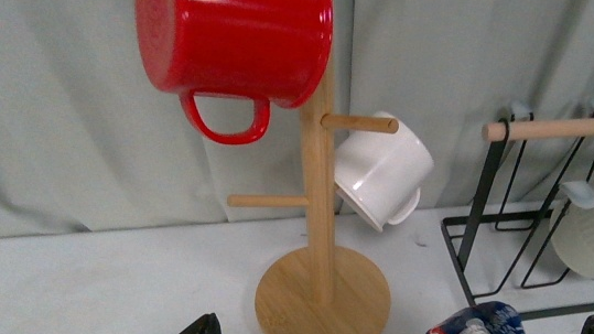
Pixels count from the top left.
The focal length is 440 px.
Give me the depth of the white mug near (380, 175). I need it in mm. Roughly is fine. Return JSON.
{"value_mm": 314}

